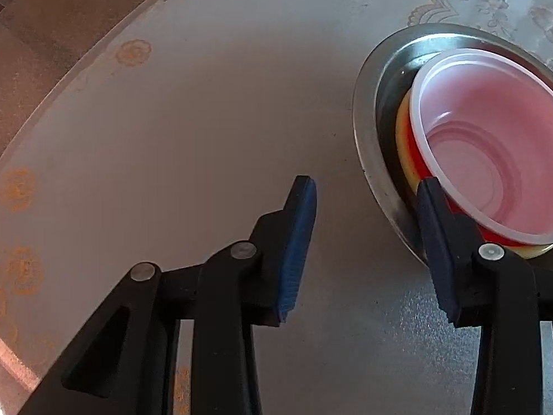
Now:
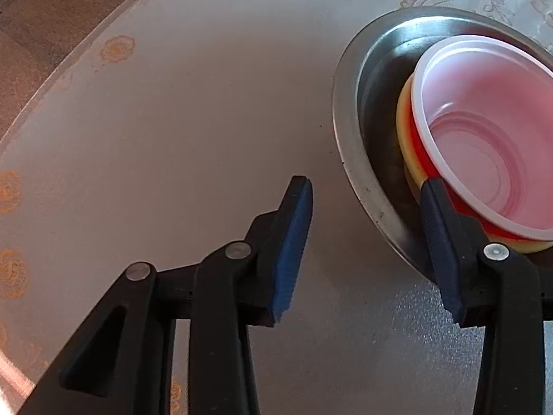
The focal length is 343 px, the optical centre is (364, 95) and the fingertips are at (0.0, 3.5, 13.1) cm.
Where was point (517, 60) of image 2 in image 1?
[515, 74]
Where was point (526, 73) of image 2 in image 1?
[523, 86]
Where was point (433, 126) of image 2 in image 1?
[431, 134]
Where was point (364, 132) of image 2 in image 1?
[381, 142]
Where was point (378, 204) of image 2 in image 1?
[395, 209]
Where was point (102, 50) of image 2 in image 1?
[117, 54]
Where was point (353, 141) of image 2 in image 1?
[373, 150]
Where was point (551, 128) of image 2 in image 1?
[545, 139]
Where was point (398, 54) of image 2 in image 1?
[410, 69]
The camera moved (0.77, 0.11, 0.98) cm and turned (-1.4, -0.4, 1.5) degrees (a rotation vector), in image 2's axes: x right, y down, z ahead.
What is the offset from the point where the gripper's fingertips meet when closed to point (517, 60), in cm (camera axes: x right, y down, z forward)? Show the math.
Same point in image 1: (515, 74)
Lens distortion: too large to triangulate
Depth ≈ 18.5 cm
Right of the camera ≈ 8.9 cm
Down from the camera ≈ -2.1 cm
From the fingertips = (right, down, depth) - fingertips = (8.9, -2.1, 18.5) - (0.0, 3.5, 13.1) = (8.9, -5.6, 5.4) cm
If I closed now, would that point be between the fingertips? no
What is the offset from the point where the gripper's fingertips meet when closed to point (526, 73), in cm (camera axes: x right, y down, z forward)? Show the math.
Same point in image 1: (523, 86)
Lens distortion: too large to triangulate
Depth ≈ 18.6 cm
Right of the camera ≈ 9.5 cm
Down from the camera ≈ -1.3 cm
From the fingertips = (right, down, depth) - fingertips = (9.5, -1.3, 18.6) - (0.0, 3.5, 13.1) = (9.5, -4.8, 5.5) cm
If I closed now, would that point be between the fingertips? no
